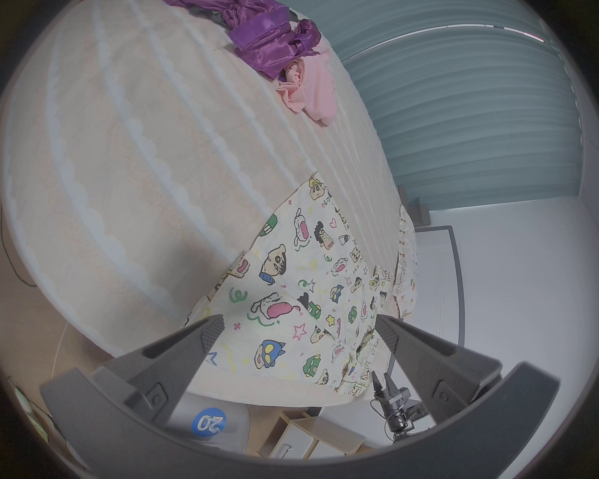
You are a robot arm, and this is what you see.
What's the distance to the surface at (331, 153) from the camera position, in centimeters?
roughly 36.8 centimetres
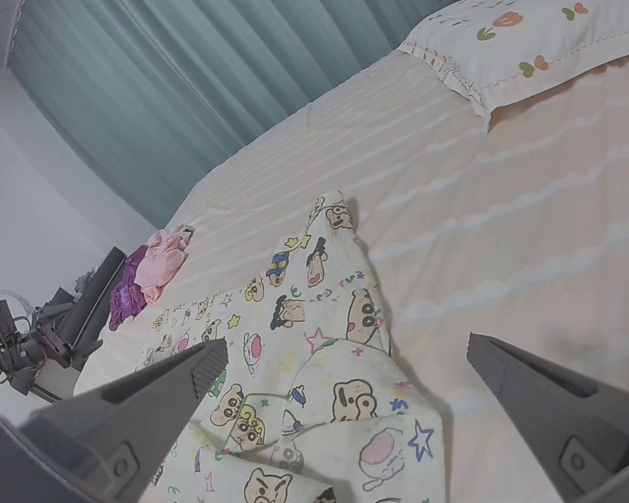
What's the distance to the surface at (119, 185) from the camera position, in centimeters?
roughly 215.6 centimetres
